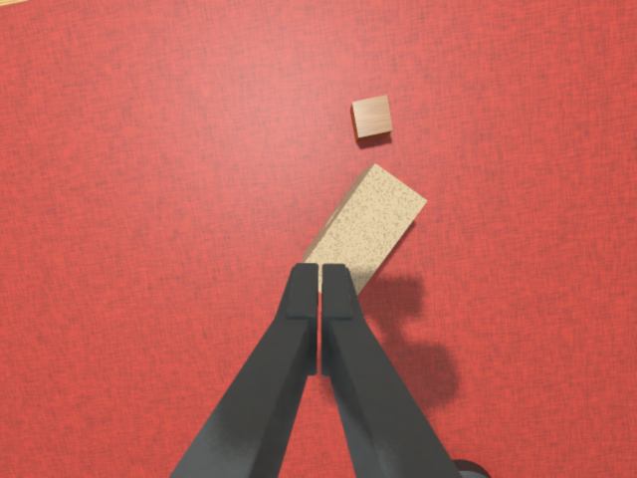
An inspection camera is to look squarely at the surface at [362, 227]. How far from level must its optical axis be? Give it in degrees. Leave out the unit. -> 90
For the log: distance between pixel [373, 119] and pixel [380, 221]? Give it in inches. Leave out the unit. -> 5
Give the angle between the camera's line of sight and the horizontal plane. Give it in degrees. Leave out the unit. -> 82
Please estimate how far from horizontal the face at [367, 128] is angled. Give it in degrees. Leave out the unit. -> 1
